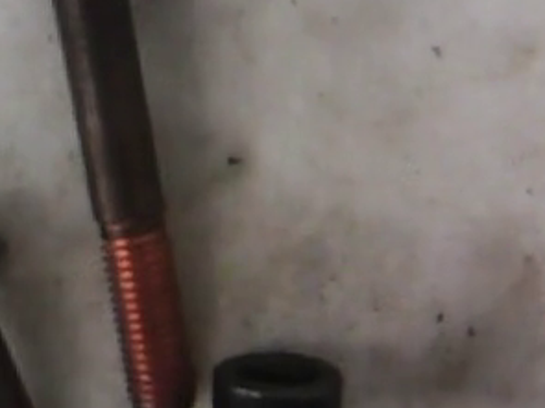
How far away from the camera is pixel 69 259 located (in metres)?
0.13

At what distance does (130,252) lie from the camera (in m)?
0.12

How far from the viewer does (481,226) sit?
12.6cm

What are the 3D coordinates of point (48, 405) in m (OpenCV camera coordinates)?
(-0.033, 0.030, 0.133)

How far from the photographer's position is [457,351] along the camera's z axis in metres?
0.13

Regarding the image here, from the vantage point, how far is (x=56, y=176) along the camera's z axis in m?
0.13

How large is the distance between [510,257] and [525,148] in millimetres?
15

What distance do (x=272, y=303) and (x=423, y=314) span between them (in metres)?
0.02

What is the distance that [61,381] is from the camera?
0.435ft

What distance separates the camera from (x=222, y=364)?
0.415 ft

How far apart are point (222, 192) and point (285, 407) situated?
0.03m

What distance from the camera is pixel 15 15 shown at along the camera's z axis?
0.416 feet

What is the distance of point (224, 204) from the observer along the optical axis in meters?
0.13

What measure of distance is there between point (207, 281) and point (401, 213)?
29 mm

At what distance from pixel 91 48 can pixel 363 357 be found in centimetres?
5.6

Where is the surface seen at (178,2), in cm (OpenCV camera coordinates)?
(-1.3, -2.7, 12.5)

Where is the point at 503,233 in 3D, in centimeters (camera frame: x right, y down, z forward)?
(3.2, 0.4, 12.6)

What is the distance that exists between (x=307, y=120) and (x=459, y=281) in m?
0.03
